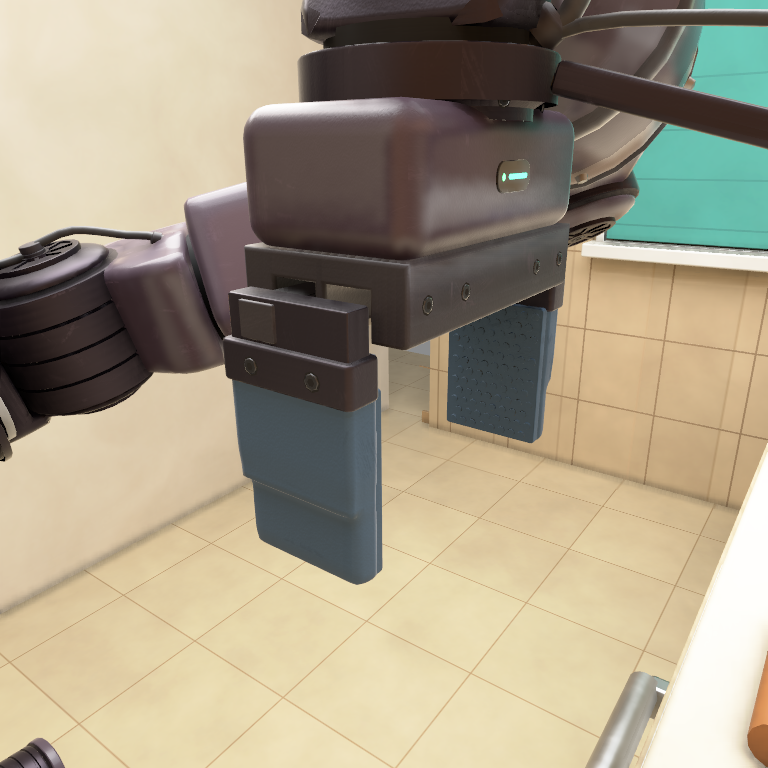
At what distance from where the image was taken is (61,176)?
1.81 meters

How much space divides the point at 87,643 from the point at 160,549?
45.1cm

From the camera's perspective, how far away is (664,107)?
15.0 centimetres

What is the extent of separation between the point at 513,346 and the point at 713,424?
2.44 m

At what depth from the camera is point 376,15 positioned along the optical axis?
153 mm

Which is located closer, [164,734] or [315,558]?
[315,558]

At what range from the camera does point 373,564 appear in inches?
6.55

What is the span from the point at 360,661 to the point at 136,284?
1.52 m

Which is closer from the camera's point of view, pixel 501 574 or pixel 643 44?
pixel 643 44

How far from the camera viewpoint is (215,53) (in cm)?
214.0

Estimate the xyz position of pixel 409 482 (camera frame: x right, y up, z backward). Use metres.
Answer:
(0.104, -0.401, -2.642)

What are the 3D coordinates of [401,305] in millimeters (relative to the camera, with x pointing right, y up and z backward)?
(4, 17, -144)

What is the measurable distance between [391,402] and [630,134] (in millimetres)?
3229

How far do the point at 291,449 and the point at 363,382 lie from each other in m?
0.03

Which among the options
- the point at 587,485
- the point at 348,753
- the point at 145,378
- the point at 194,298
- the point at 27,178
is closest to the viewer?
the point at 194,298

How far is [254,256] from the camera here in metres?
0.17

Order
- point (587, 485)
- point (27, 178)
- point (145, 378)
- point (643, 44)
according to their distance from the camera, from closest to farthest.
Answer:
point (643, 44) < point (145, 378) < point (27, 178) < point (587, 485)

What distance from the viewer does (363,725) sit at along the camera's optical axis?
1530 millimetres

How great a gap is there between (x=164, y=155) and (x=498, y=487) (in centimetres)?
170.9

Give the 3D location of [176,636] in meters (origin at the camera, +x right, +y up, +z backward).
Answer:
(-0.582, -0.708, -1.818)

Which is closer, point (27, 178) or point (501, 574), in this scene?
point (27, 178)

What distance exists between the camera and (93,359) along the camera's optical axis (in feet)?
1.46

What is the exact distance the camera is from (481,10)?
0.473 ft
